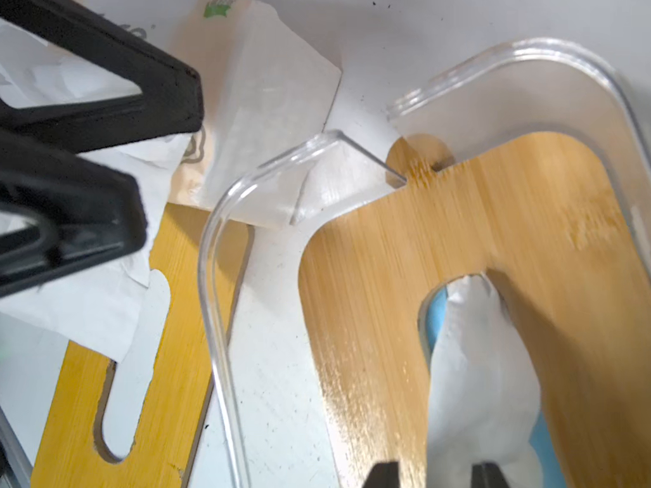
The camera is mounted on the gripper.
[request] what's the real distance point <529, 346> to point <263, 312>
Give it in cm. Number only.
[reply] 17.0
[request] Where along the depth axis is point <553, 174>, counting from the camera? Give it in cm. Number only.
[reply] 11.8
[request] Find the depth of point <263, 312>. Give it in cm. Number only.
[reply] 25.8
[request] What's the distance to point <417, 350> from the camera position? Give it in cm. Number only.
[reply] 13.5
